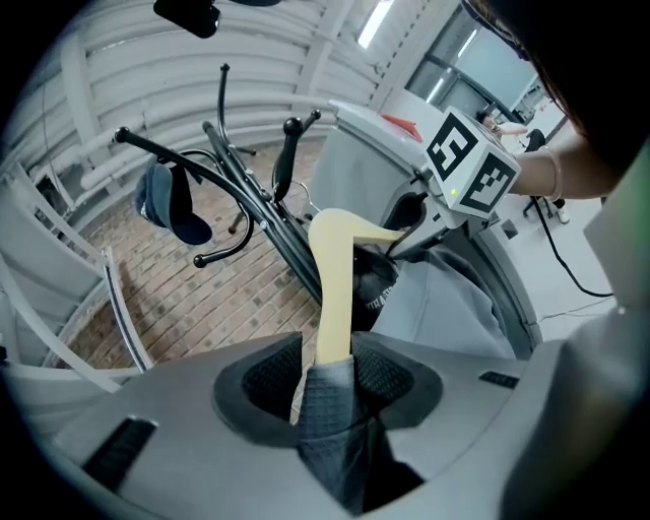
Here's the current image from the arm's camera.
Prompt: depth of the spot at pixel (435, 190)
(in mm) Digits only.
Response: 140

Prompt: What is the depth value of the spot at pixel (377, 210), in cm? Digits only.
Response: 40.1

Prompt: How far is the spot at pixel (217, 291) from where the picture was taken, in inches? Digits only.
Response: 22.2

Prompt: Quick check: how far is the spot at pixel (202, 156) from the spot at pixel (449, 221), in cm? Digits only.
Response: 154.2

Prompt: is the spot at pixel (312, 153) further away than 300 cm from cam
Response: No

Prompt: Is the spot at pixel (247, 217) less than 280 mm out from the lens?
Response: Yes

